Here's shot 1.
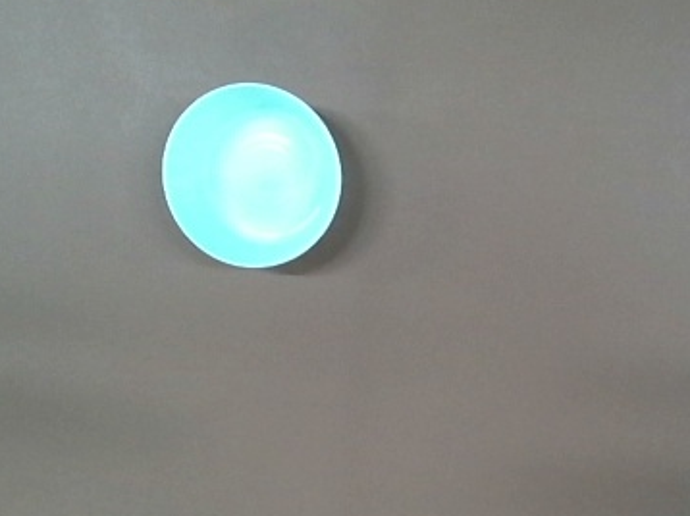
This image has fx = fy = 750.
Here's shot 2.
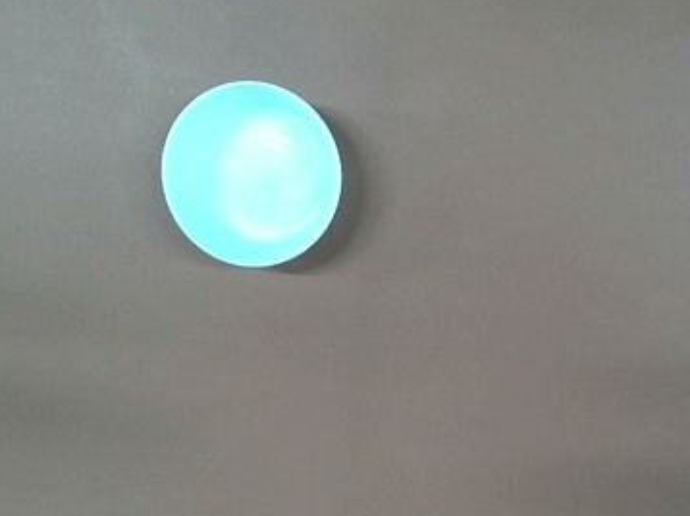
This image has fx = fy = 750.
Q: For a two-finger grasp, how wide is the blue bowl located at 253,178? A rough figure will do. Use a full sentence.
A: A grasp on the blue bowl located at 253,178 requires a jaw opening of about 12 cm.
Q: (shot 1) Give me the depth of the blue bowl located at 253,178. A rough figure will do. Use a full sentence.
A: The distance from the camera to the blue bowl located at 253,178 is 53 cm.
